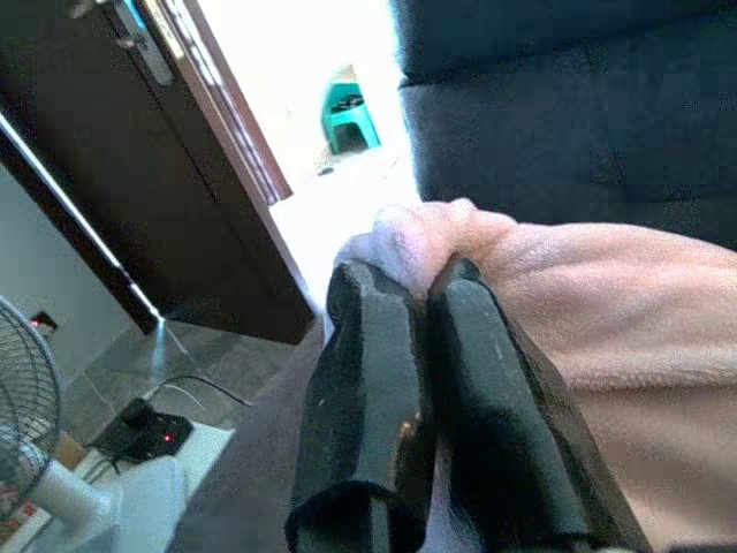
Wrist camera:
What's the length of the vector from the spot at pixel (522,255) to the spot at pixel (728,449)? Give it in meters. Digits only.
0.051
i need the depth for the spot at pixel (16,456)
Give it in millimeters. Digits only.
453
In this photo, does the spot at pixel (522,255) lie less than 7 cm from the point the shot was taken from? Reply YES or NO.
NO
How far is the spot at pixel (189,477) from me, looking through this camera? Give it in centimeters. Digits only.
78.1
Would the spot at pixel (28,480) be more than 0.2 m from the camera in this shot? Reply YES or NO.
YES
